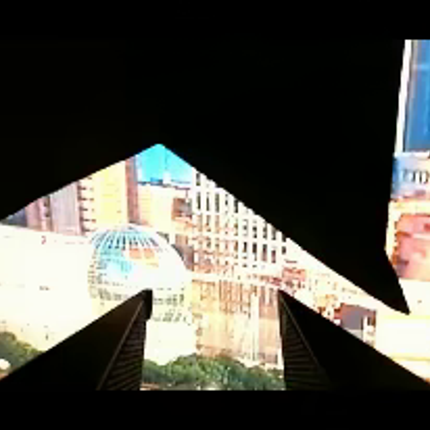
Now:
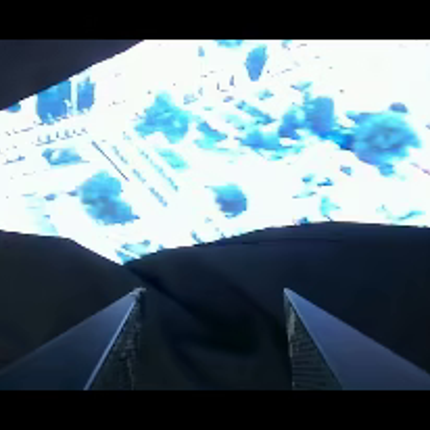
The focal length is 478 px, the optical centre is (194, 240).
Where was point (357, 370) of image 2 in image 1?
on the gripper
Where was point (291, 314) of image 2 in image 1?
on the gripper
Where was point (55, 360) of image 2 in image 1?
on the gripper
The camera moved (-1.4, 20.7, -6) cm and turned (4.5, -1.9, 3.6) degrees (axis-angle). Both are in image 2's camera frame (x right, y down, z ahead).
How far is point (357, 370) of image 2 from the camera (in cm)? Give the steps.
Match in image 1: it moves with the camera, so can't triangulate
Depth ≈ 11.1 cm
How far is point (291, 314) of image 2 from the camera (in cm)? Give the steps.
Match in image 1: it moves with the camera, so can't triangulate
Depth ≈ 16.0 cm
